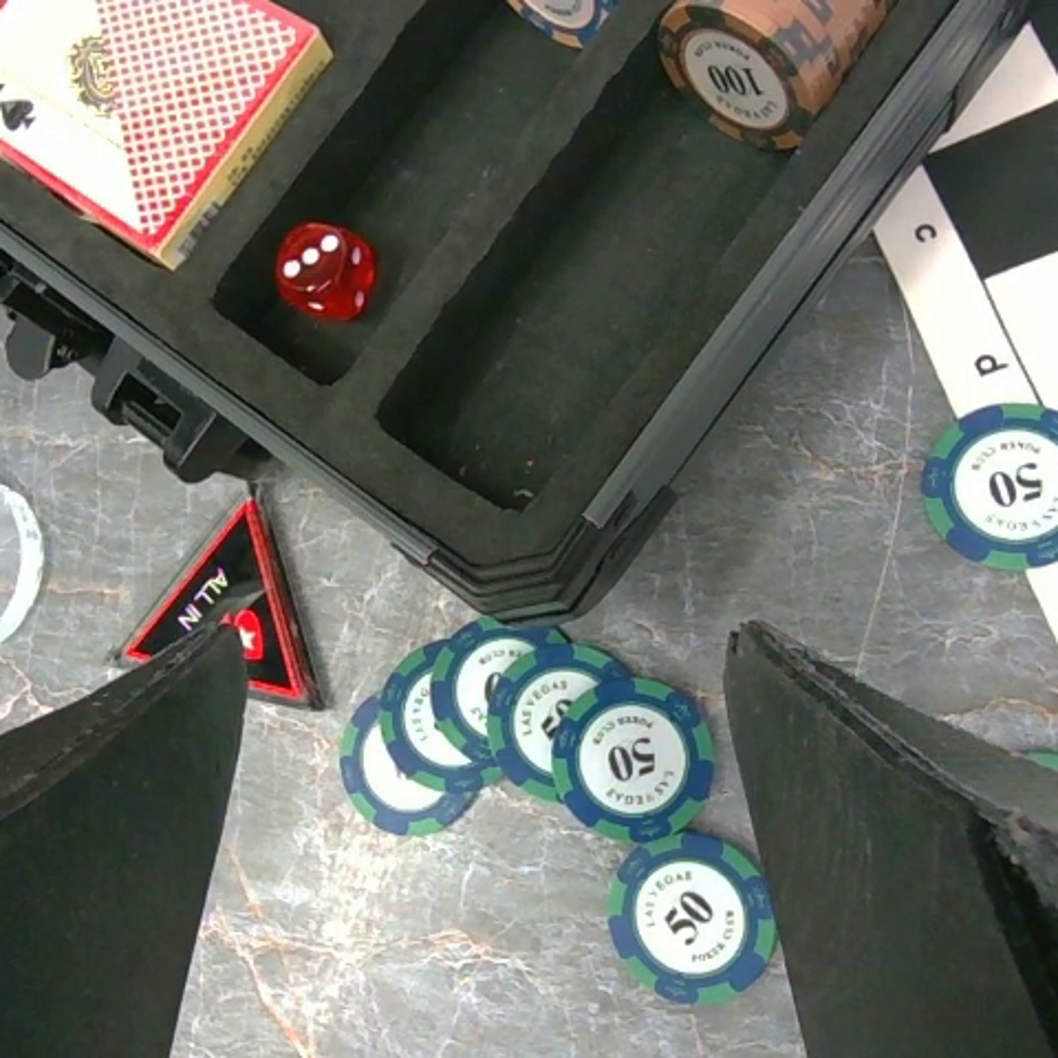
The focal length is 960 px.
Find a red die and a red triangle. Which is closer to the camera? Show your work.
Red die: at (325, 258), depth ~ 22.0 cm
Red triangle: at (228, 589), depth ~ 27.3 cm
Depths: 22.0 < 27.3
Closer: red die
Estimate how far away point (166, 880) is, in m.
0.112
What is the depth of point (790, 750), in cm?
11.6
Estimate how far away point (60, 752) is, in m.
0.092
